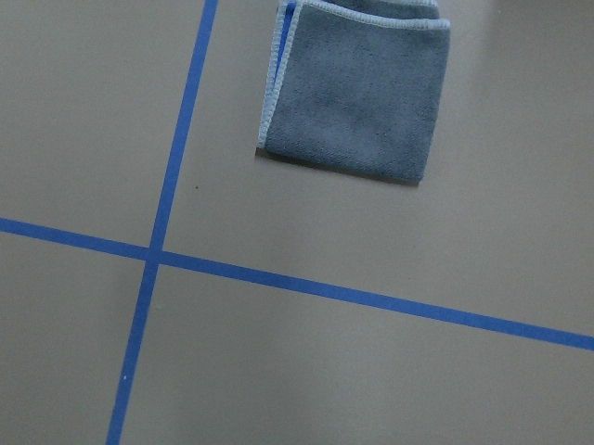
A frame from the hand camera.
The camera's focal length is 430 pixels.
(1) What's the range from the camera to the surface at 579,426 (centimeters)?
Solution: 31.6 cm.
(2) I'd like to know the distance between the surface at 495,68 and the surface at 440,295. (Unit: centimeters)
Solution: 17.8 cm.
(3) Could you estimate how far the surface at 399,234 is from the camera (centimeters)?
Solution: 32.2 cm.
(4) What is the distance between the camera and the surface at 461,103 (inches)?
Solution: 12.8 in.
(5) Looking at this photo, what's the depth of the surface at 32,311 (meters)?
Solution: 0.320 m.
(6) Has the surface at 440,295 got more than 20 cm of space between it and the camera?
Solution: Yes.
